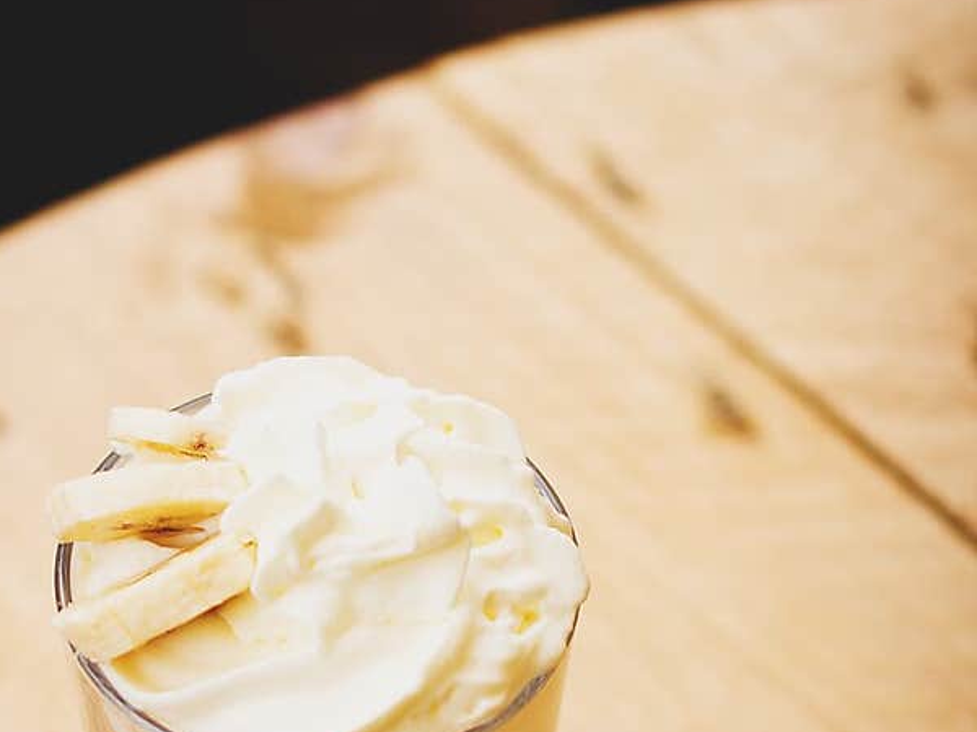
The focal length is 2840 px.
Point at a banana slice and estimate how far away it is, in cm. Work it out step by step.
Position in the image: (160, 597)
Endpoints: (72, 641), (253, 552)
Size in the image = √((253 − 72)² + (641 − 552)²) = 202 px
True size ≈ 3.2 cm
Distance from the camera = focal length × true size / size in the image = 2840 × 3.2 / 202 = 45.0 cm
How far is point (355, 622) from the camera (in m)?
0.456
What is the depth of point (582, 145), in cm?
69.6
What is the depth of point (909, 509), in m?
0.613
